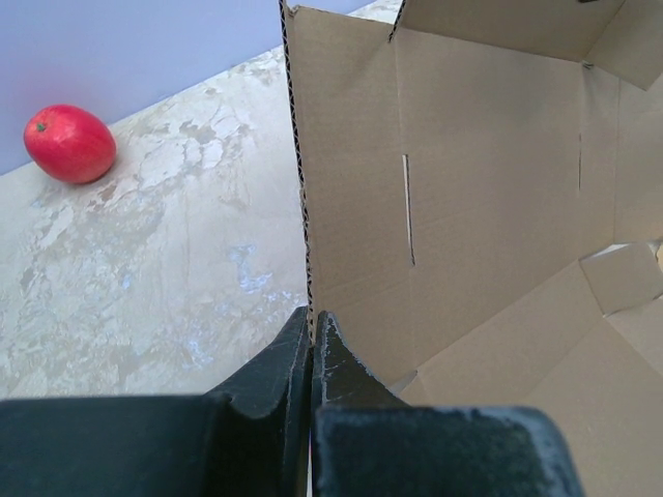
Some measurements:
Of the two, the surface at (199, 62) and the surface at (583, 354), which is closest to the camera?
the surface at (583, 354)

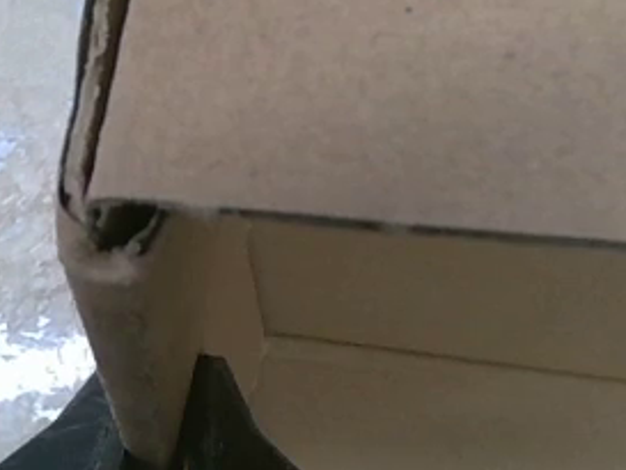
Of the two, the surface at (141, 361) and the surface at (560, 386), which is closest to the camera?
the surface at (141, 361)

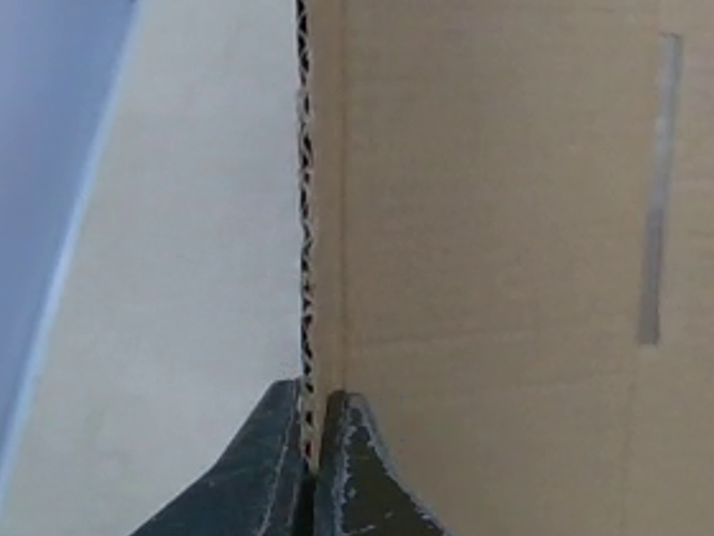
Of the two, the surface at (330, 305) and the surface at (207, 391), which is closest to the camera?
the surface at (330, 305)

